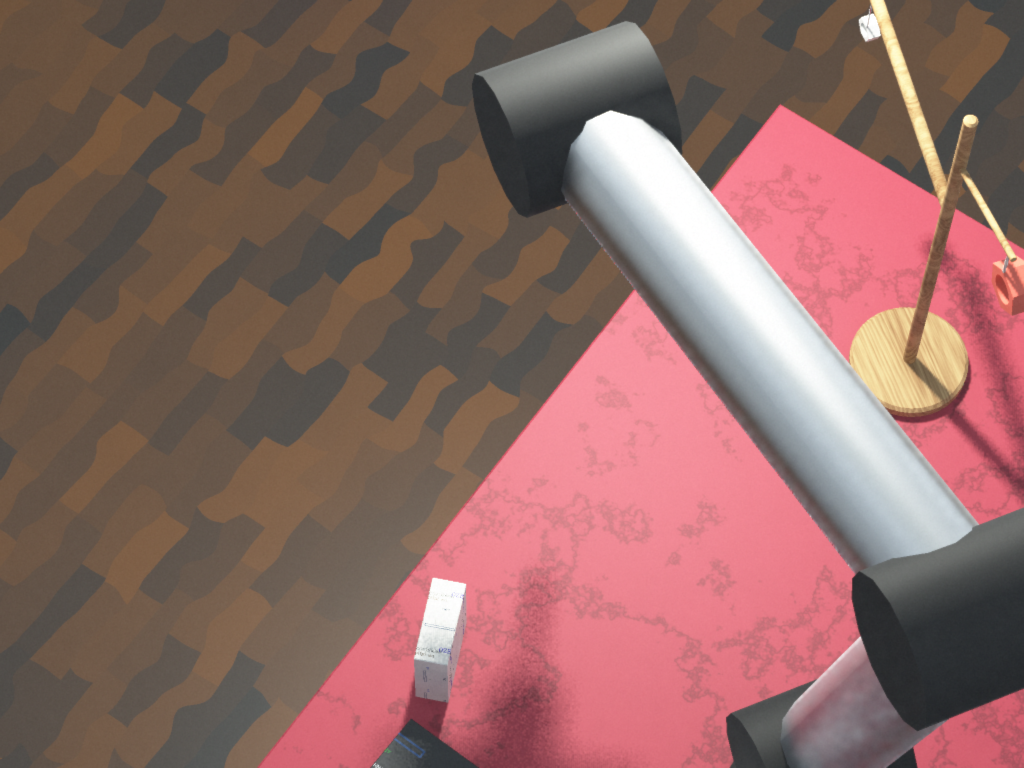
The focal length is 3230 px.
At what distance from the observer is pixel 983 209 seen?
2516 mm

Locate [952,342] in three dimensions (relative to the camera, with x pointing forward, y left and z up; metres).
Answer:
(2.853, -0.389, 0.037)

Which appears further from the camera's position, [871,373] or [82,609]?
[82,609]

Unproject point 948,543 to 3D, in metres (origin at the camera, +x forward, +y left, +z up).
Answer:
(2.012, -0.272, -0.099)

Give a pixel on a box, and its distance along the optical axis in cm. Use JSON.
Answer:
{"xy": [440, 640], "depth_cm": 264.5}

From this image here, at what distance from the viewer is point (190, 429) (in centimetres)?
355.5

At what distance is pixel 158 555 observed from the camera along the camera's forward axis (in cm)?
348.7

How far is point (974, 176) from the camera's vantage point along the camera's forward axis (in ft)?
12.169

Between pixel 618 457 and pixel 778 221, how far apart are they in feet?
0.917

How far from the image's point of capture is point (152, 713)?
340.5 cm

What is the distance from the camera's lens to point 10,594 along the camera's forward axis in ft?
11.367

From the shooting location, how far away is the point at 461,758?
2661mm

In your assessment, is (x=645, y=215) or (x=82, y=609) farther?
(x=82, y=609)

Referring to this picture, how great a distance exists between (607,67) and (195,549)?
4.558 ft

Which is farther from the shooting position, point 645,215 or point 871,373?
point 871,373

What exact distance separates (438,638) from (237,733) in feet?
2.624

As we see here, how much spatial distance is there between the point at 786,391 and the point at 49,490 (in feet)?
5.223

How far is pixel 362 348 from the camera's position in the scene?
3.602 metres
